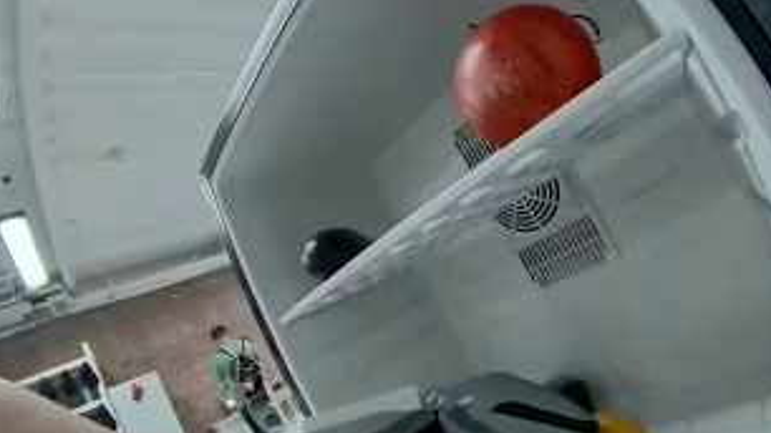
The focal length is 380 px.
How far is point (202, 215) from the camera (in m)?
3.595
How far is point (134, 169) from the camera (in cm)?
242.1
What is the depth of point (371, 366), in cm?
36.5
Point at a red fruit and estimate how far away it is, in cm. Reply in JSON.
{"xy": [530, 59], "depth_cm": 16.4}
